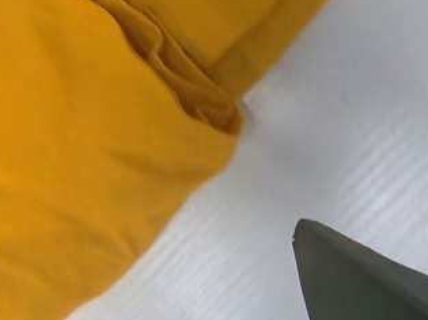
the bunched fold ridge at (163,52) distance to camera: 234 millimetres.
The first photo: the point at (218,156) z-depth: 227 millimetres.
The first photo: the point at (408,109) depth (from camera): 243 millimetres.
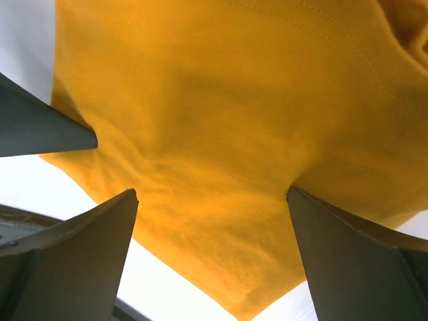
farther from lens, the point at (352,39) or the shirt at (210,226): The shirt at (210,226).
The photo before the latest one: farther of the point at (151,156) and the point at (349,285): The point at (151,156).
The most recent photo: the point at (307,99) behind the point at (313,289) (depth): 22 millimetres.
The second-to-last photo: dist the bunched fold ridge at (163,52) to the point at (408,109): 109 millimetres.
